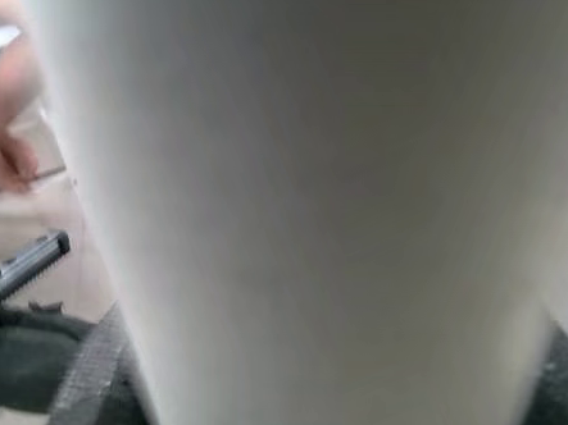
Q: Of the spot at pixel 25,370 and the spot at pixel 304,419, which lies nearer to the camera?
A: The closer one is the spot at pixel 304,419.
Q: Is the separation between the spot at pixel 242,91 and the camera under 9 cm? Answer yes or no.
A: Yes
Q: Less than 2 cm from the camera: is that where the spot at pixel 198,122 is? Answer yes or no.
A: No
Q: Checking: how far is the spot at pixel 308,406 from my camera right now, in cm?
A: Maybe 6.5 cm.
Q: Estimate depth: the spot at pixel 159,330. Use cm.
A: It's 6.3 cm away.
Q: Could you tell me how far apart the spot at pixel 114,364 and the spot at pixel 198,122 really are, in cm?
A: My estimate is 3.9 cm.
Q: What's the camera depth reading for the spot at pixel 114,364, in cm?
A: I'd say 6.9 cm.
